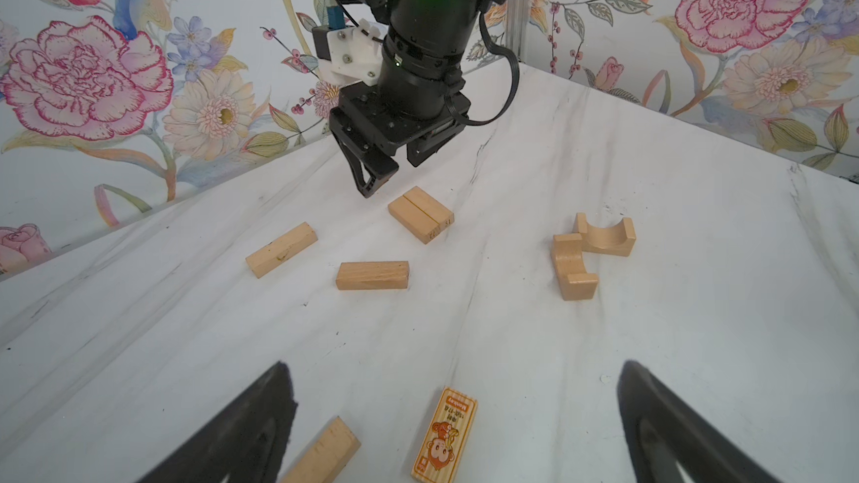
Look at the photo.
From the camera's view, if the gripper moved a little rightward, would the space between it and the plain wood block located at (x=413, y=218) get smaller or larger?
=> larger
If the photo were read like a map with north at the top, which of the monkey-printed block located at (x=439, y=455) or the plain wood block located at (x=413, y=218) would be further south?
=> the monkey-printed block
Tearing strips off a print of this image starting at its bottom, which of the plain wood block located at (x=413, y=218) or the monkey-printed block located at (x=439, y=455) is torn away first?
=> the monkey-printed block
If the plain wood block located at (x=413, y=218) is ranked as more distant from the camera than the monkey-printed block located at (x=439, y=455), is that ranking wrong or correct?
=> correct
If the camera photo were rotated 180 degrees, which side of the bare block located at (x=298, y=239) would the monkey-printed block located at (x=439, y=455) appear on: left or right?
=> left
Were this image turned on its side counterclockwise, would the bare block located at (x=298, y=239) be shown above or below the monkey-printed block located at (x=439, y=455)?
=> below
